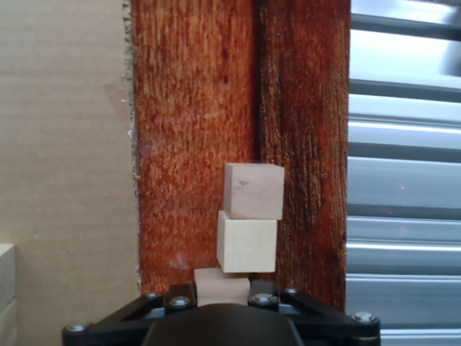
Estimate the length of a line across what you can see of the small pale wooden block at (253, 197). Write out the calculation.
Physical size ≈ 3.1 cm
Endpoints: (253, 218), (254, 163)
Size in the image = √((254 − 253)² + (218 − 163)²) = 55 px
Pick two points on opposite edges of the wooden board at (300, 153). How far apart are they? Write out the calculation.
Physical size ≈ 5.5 cm
Endpoints: (261, 153), (346, 154)
Size in the image = √((346 − 261)² + (154 − 153)²) = 85 px
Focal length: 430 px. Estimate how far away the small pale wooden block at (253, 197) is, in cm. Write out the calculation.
Distance from the camera = focal length × physical size ÷ size in the image = 430 × 3.1 ÷ 55 = 24.2 cm
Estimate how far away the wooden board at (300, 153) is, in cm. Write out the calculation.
Distance from the camera = focal length × physical size ÷ size in the image = 430 × 5.5 ÷ 85 = 27.8 cm
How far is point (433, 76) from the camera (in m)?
0.284
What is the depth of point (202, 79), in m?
0.260
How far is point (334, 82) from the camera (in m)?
0.273
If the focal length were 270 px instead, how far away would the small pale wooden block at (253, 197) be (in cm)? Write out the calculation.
Distance from the camera = focal length × physical size ÷ size in the image = 270 × 3.1 ÷ 55 = 15.2 cm
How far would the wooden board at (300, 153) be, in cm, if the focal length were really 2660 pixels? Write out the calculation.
Distance from the camera = focal length × physical size ÷ size in the image = 2660 × 5.5 ÷ 85 = 172.1 cm
